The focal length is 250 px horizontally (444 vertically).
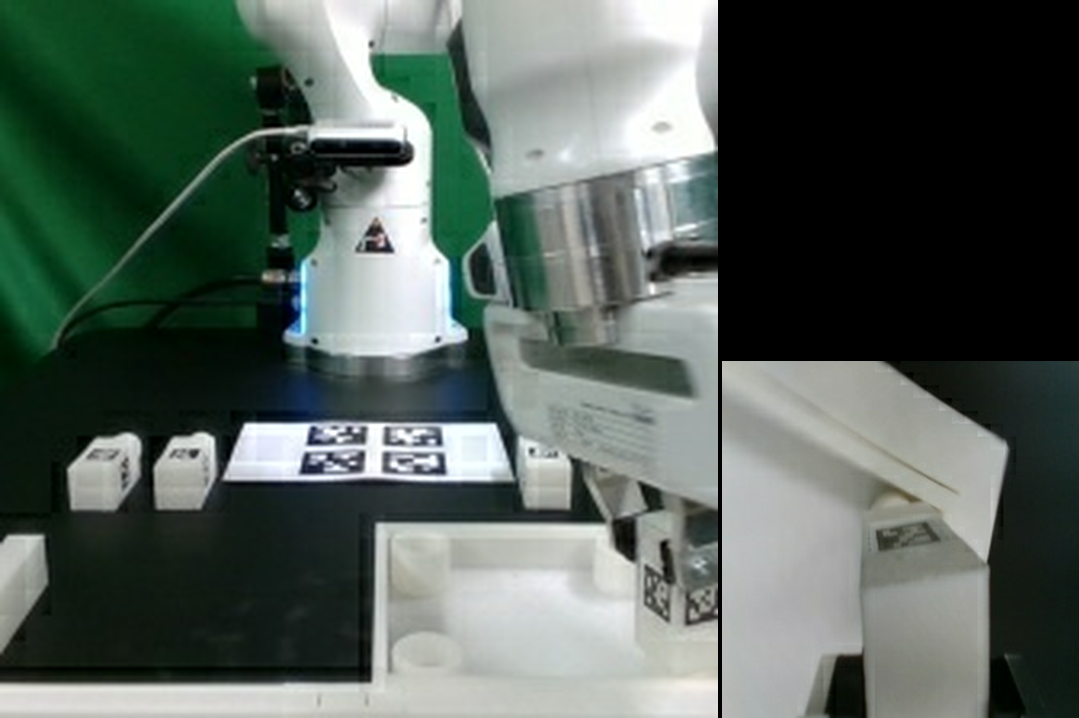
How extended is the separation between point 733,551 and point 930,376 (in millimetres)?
120

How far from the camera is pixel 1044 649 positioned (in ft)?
0.57

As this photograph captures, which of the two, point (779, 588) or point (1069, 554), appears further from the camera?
point (1069, 554)

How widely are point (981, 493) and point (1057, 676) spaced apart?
0.11 m

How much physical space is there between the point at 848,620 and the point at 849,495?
0.04 m

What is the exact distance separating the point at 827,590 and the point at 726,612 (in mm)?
54

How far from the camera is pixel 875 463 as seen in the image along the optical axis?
117 mm

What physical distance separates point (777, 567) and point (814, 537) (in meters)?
0.02

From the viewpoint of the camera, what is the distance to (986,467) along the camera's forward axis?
0.413 feet

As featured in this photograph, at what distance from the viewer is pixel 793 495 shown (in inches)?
5.45

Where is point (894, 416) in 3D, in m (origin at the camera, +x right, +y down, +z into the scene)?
(-0.003, -0.032, 0.116)

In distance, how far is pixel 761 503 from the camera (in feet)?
0.45

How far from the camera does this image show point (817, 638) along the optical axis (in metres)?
0.15

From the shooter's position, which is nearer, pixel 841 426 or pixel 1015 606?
pixel 841 426

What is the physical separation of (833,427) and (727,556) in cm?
7.5

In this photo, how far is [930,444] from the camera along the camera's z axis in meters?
0.12

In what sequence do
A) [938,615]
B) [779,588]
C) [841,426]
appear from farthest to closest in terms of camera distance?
[779,588] → [841,426] → [938,615]

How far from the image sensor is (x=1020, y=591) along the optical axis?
6.55 inches

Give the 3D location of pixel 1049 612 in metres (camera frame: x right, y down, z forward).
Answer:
(0.100, 0.028, 0.171)

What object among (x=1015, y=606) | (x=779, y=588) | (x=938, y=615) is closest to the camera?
(x=938, y=615)

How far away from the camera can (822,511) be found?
14.2cm

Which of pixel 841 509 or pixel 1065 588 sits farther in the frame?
pixel 1065 588

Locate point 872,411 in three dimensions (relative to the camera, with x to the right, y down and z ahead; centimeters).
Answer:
(-1.3, -3.2, 11.4)
